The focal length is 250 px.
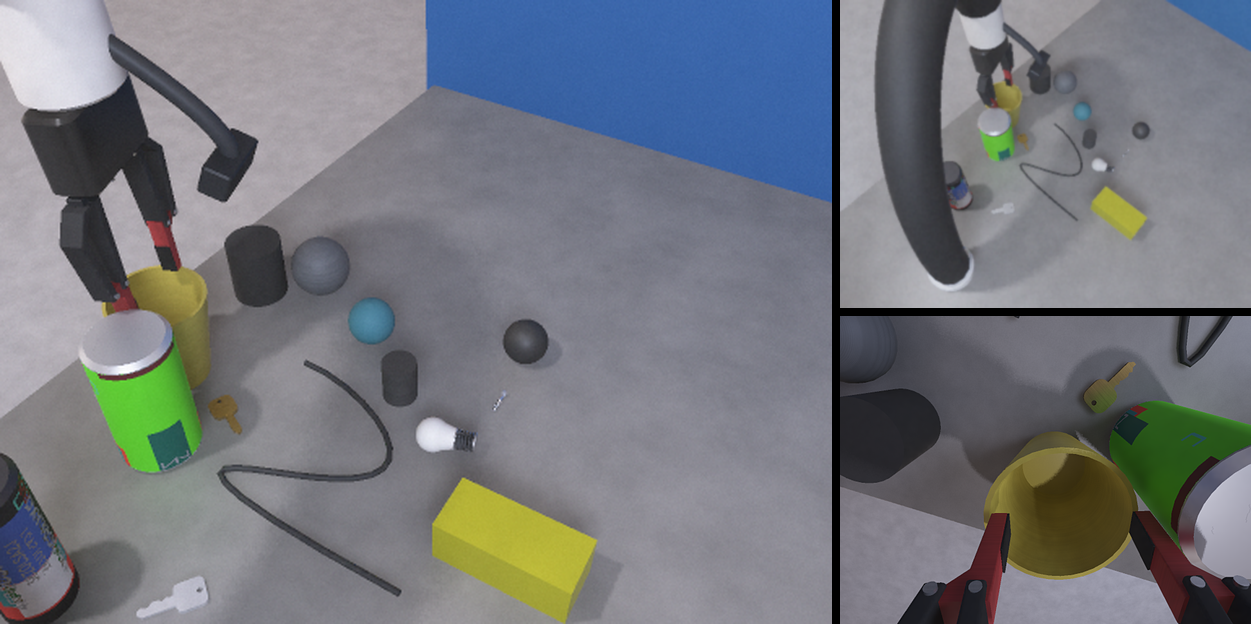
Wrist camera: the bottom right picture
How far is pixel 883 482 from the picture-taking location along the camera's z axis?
22.2 cm

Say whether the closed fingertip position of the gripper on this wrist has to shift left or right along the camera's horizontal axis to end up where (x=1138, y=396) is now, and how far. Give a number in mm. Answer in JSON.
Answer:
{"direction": "right", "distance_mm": 60}

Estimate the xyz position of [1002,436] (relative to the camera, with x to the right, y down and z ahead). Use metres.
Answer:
(-0.036, -0.028, 0.209)

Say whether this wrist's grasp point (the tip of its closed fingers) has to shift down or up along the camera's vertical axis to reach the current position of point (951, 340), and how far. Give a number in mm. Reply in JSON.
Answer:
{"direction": "up", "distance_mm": 121}

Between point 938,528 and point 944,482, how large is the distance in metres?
1.048

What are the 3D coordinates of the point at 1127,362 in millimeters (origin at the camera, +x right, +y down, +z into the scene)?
(61, -80, 188)

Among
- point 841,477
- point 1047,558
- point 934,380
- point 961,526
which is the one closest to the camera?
point 1047,558

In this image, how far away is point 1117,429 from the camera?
0.636 feet

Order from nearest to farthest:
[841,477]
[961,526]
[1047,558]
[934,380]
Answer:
[1047,558] < [934,380] < [841,477] < [961,526]

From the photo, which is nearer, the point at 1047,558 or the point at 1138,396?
the point at 1047,558

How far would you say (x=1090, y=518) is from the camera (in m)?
0.183

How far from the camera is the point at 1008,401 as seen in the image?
0.198 meters

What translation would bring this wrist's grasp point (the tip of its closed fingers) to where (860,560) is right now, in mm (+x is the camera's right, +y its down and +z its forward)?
(-908, 408, 1086)

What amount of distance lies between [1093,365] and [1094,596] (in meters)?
1.387

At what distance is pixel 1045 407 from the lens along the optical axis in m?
0.200

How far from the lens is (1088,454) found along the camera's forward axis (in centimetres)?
12.4

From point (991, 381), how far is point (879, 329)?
0.073 m

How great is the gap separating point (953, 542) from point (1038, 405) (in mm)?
1144

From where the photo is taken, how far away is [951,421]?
20.4 centimetres

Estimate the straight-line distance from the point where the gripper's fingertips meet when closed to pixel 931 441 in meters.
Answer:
0.128

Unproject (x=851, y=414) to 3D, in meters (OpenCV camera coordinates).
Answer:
(-0.109, -0.031, 0.142)

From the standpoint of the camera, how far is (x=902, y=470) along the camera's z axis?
0.717ft

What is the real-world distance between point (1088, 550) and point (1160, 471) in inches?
2.84

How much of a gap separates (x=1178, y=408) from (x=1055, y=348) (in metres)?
0.095

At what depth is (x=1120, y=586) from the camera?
4.294 feet

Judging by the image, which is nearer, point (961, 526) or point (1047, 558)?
point (1047, 558)

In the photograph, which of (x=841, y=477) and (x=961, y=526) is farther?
(x=961, y=526)
